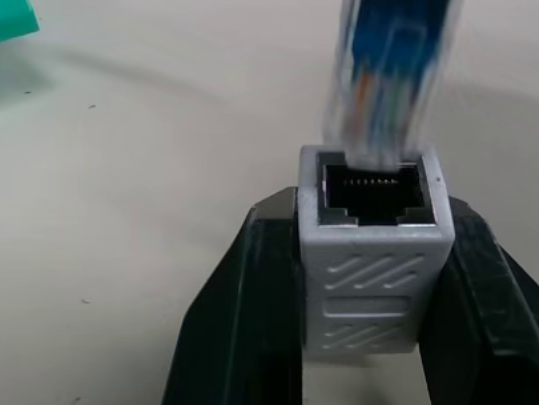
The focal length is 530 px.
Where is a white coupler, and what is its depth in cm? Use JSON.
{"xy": [371, 276], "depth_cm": 7.3}
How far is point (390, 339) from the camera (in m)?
0.083
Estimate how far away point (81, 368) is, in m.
0.096
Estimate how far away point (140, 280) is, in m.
0.113
